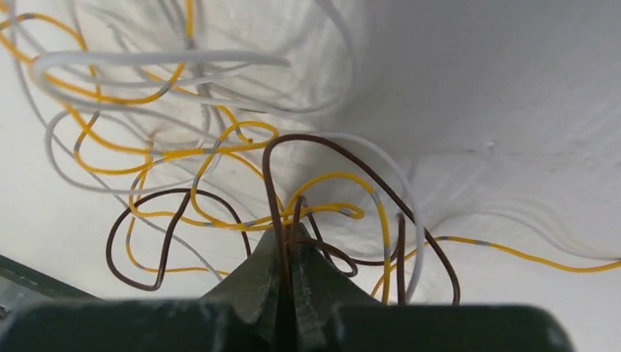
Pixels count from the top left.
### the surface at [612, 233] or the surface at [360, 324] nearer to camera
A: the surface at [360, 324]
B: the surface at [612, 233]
A

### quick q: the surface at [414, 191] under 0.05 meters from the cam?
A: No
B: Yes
A

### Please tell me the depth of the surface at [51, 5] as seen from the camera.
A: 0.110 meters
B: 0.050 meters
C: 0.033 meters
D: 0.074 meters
A

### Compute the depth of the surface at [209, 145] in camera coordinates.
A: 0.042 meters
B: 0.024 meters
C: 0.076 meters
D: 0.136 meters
D

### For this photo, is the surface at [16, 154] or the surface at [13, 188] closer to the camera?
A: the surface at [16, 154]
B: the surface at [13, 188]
A

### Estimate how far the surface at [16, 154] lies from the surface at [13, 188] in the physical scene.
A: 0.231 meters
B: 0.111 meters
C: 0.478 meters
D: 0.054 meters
D

